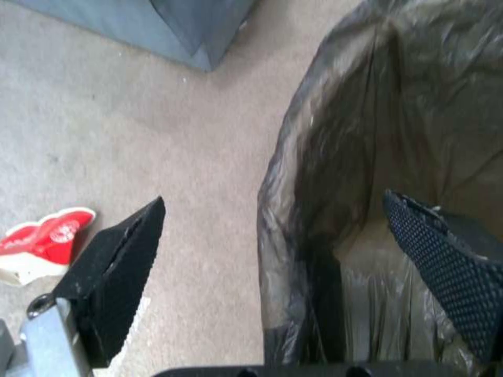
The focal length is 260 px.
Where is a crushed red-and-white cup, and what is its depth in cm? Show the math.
Pixel: (35, 247)
Edges: (39, 221), (57, 275)
Apparent size = sqrt((57 - 39)^2 + (275 - 221)^2) = 57 px
Physical size ≈ 9.6 cm
Distance = focal length * physical size / apparent size = 260 * 9.6 / 57 = 43.8 cm
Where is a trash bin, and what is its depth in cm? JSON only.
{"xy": [395, 109], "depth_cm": 19.3}
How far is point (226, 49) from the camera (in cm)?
57.5
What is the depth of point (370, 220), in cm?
31.7
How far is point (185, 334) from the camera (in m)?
0.351
